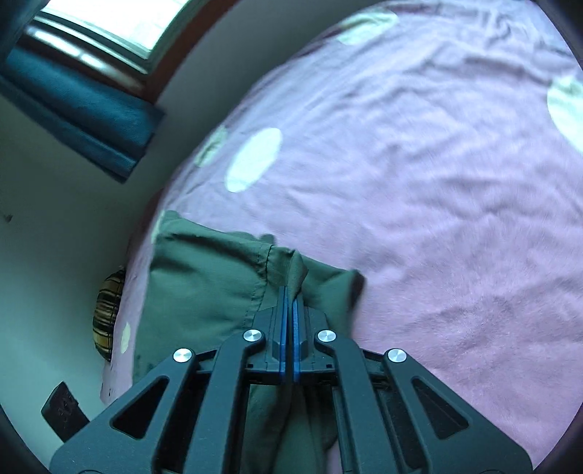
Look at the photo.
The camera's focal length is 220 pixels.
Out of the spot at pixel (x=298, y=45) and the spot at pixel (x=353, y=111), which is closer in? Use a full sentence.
From the camera's viewpoint, the closer of the spot at pixel (x=298, y=45) and the spot at pixel (x=353, y=111) is the spot at pixel (x=353, y=111).
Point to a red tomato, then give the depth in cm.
I don't see a red tomato.
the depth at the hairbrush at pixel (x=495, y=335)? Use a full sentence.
I'd need a view that shows the hairbrush, and this one doesn't.
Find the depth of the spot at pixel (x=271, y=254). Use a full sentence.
The distance between the lens and the spot at pixel (x=271, y=254) is 14.1 cm.
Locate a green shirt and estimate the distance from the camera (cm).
(x=204, y=287), 16.2 cm
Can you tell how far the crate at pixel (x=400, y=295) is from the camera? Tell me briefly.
No crate in view, so I can't say.
